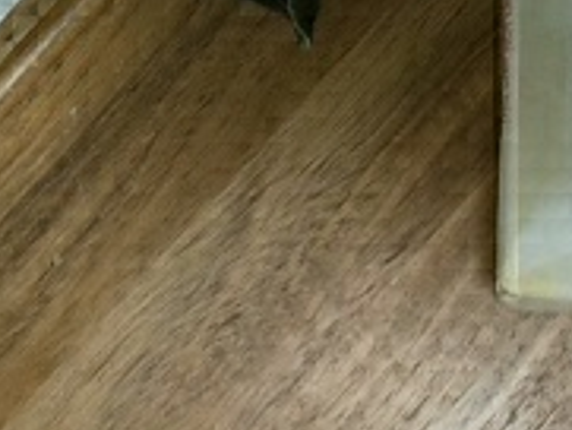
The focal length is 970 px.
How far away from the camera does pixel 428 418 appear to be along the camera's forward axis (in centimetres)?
20.5

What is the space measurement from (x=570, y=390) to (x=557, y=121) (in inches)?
2.30

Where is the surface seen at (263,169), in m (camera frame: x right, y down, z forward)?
(-0.005, -0.010, 0.219)

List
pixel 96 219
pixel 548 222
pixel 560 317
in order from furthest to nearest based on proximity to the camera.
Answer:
pixel 96 219 → pixel 560 317 → pixel 548 222

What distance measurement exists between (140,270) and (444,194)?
0.070 m

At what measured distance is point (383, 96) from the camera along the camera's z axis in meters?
0.216

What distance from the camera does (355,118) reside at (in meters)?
0.217

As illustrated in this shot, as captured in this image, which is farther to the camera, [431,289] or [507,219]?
[431,289]

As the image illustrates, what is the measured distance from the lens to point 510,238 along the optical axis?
0.597ft

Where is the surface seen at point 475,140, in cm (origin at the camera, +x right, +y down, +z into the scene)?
(4.1, -1.6, 21.1)

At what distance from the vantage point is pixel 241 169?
0.220 m

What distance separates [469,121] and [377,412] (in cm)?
6.6

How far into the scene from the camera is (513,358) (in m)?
0.204

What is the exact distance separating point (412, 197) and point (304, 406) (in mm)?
51

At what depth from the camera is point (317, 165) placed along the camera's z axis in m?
0.217

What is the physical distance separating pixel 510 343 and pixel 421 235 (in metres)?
0.030

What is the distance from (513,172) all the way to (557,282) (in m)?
0.023

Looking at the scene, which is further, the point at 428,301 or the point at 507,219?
the point at 428,301

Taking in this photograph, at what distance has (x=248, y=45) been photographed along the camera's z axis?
0.734 feet

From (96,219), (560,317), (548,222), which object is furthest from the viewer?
(96,219)

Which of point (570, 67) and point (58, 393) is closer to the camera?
point (570, 67)

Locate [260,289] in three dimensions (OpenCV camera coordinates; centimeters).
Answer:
(-0.6, 1.6, 21.6)

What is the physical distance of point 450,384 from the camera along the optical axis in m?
0.205
